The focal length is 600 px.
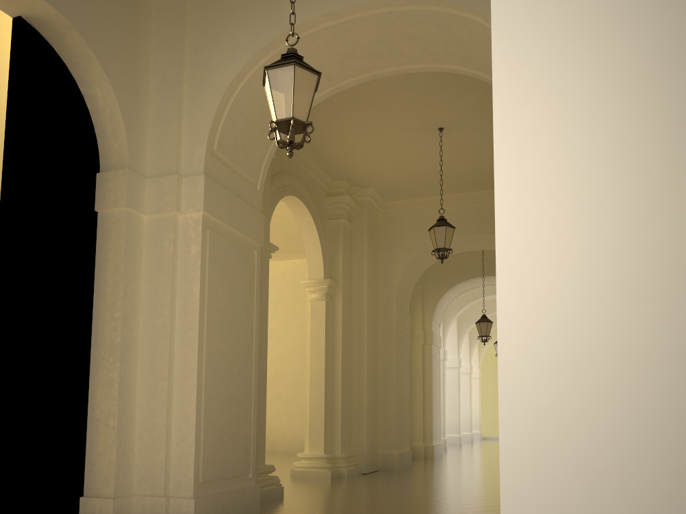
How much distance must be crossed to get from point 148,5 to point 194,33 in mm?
647

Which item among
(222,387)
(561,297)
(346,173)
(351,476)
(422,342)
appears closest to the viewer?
(561,297)

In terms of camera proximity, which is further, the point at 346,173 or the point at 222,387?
the point at 346,173

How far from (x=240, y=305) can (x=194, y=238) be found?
1.10 m

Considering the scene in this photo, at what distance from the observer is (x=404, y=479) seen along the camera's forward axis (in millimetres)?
11878

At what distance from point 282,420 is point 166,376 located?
14.0 m

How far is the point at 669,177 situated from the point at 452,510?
25.8ft

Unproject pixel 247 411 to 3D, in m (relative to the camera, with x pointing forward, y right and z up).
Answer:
(7.36, -1.21, -1.93)

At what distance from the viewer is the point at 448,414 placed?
26.7 m

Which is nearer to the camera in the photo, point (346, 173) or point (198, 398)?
point (198, 398)

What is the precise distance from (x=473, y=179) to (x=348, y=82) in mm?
6369

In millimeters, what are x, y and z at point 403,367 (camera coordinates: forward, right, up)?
(15061, 1546, -2804)

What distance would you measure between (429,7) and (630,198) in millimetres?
6209

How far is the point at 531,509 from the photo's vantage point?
0.98 m

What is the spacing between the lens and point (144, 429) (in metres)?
6.36

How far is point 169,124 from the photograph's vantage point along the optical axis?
7.21 metres

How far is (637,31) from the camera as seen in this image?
44.5 inches

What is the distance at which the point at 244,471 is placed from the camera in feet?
23.4

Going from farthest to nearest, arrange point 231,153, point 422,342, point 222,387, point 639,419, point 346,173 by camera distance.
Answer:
point 422,342 > point 346,173 > point 231,153 > point 222,387 > point 639,419

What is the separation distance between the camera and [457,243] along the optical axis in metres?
15.2

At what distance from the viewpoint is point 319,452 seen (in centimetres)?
1226

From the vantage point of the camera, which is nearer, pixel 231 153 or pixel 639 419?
pixel 639 419

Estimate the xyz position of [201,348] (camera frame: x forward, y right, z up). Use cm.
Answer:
(656, -157, -101)
